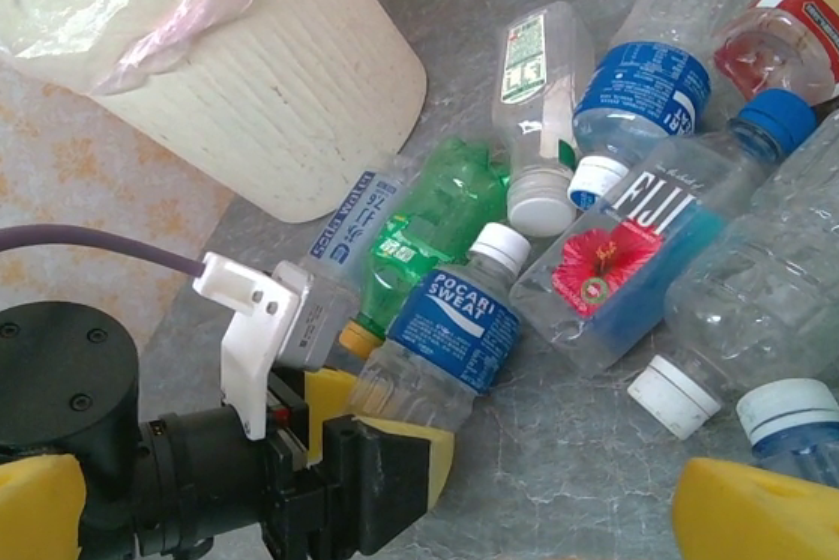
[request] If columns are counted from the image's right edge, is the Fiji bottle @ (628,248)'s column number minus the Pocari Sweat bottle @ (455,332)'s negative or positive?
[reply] negative
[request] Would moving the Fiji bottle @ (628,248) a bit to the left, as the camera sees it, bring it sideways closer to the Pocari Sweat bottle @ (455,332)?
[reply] yes
